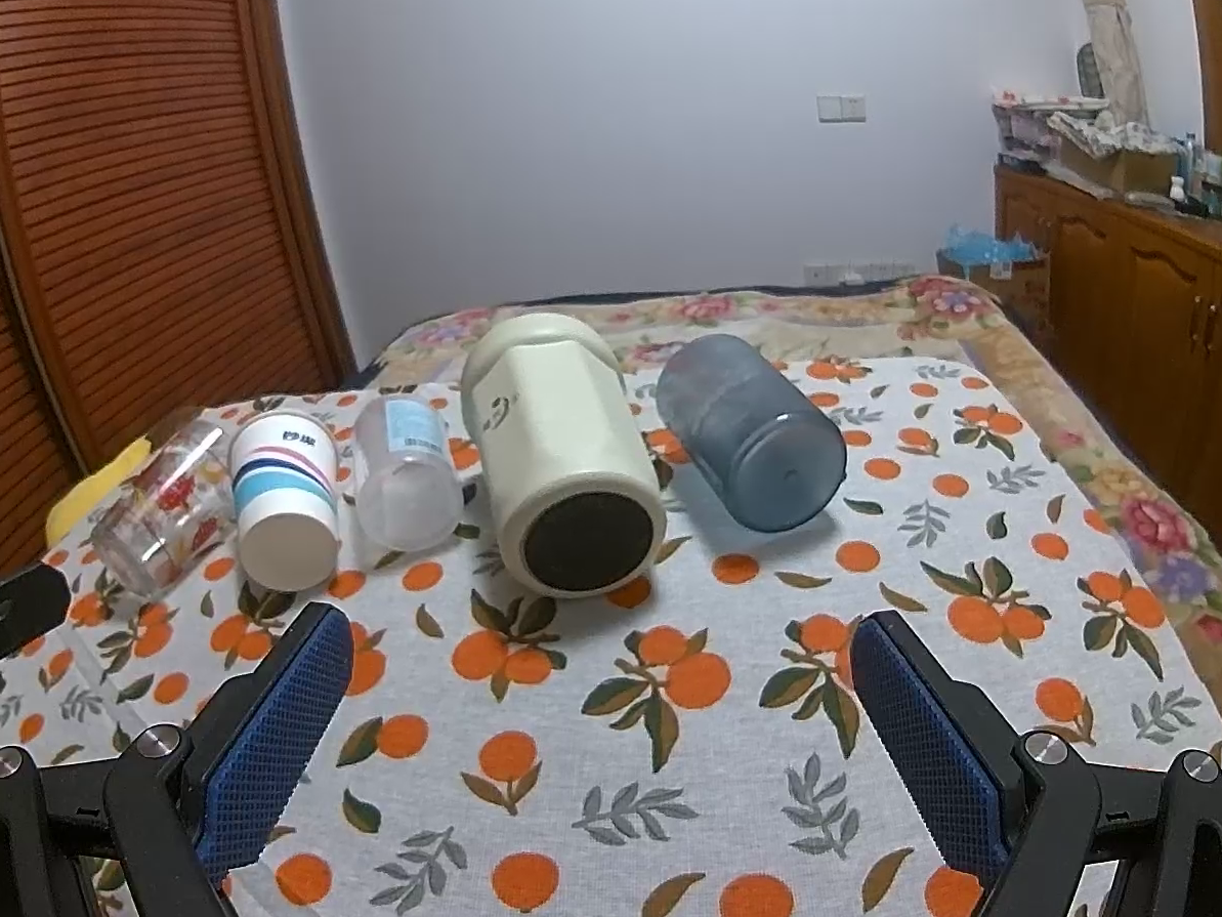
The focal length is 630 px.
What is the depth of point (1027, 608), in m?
0.21
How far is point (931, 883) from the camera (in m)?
0.13
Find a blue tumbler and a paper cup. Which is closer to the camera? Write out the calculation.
Blue tumbler: at (769, 453), depth ≈ 26.3 cm
Paper cup: at (286, 462), depth ≈ 29.5 cm
Compare the depths: 26.3 < 29.5
Closer: blue tumbler
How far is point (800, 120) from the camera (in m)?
1.85
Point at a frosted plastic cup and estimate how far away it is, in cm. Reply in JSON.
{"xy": [411, 499], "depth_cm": 29.7}
